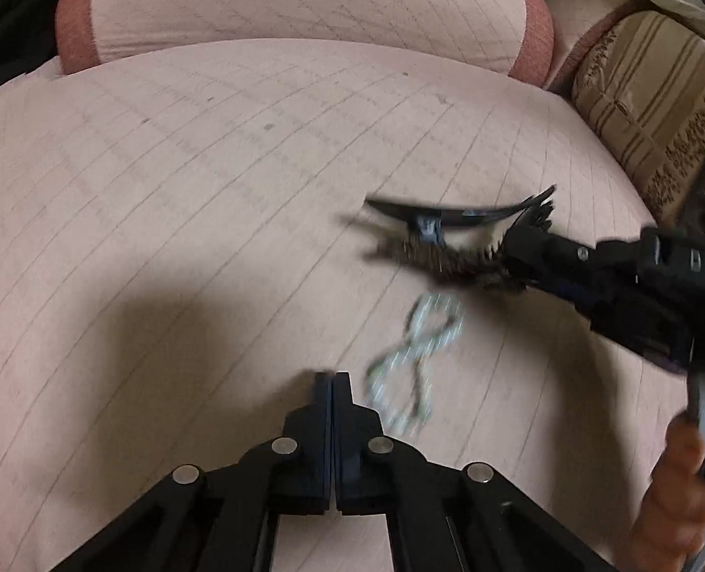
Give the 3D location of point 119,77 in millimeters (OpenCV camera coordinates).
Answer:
(-234, -222, 207)

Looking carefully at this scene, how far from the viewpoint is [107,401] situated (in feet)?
0.320

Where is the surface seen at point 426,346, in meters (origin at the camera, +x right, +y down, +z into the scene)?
(0.034, 0.027, 0.140)

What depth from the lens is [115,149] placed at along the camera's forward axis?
158 millimetres

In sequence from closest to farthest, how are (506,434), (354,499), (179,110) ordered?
(354,499) → (506,434) → (179,110)

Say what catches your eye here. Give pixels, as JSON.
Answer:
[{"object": "pale green-white beaded chain", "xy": [412, 362]}, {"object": "pink pillow", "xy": [304, 2]}, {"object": "striped brown cushion", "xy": [653, 94]}]

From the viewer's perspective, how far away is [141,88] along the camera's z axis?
19.8 cm

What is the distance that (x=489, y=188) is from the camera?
20.3cm

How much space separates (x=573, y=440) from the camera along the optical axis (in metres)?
0.131

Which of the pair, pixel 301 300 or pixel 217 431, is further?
pixel 301 300

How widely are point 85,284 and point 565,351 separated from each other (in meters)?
0.267

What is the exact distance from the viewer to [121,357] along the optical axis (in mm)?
108

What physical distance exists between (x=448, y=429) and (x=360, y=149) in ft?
0.559

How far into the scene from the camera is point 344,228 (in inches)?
6.31

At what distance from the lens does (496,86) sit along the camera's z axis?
32.6 cm

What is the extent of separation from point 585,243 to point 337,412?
0.787ft

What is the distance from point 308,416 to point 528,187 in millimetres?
233

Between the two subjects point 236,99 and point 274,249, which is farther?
point 236,99
